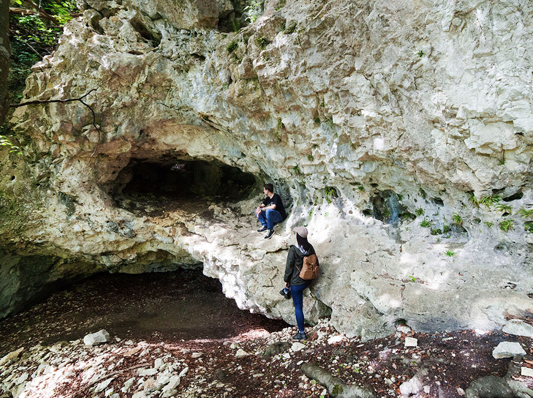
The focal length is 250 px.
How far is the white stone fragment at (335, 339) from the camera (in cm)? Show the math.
Endpoints: (327, 341), (344, 337)
True span ≈ 23.3 cm
Span in pixels = √((344 − 327)² + (341 − 337)²) = 17 px
Depth = focal length × true span / span in pixels = 250 × 23.3 / 17 = 342.6 cm
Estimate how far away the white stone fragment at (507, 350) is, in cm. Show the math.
Endpoints: (492, 354), (524, 350)
True span ≈ 30.3 cm
Span in pixels = √((524 − 492)² + (354 − 350)²) = 32 px
Depth = focal length × true span / span in pixels = 250 × 30.3 / 32 = 236.7 cm
